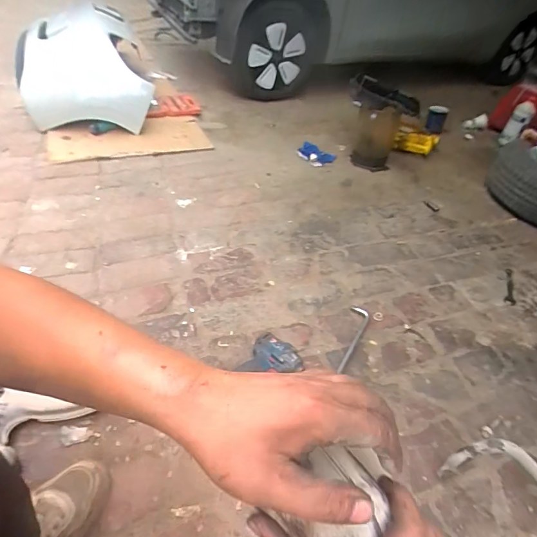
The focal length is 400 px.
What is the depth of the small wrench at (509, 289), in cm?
119.5
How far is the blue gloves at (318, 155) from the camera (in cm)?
183.3
